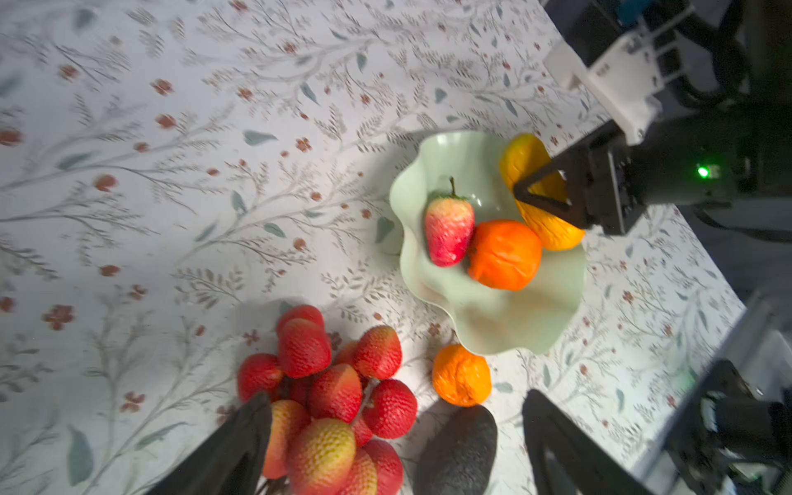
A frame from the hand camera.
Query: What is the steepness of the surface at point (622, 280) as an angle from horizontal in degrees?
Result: 0
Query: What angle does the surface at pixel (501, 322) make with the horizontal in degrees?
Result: 61
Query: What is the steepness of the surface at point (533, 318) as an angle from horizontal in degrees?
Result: 61
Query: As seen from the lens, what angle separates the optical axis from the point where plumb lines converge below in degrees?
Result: 27
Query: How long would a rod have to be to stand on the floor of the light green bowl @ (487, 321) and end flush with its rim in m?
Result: 0.058
